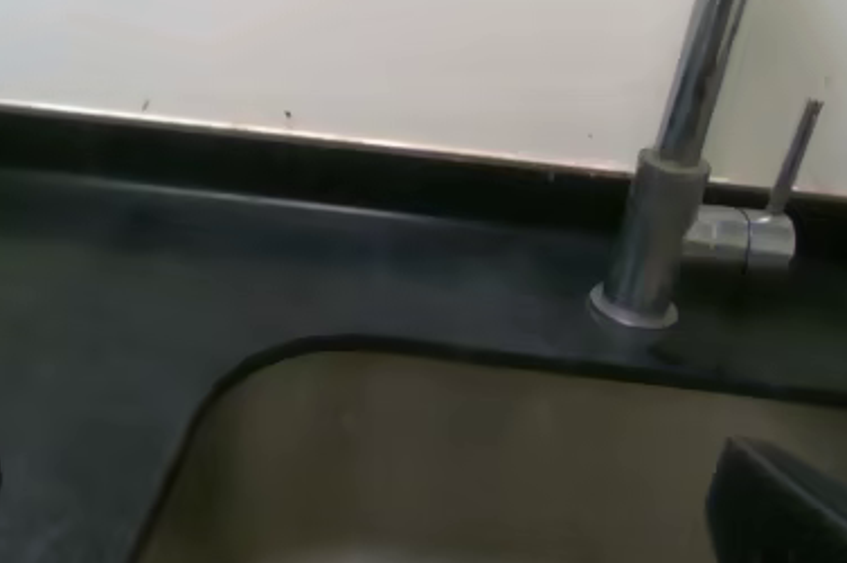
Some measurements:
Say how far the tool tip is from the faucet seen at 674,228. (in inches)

About 13.5in.

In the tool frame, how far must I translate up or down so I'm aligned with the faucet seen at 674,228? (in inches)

Down: 5.0in.

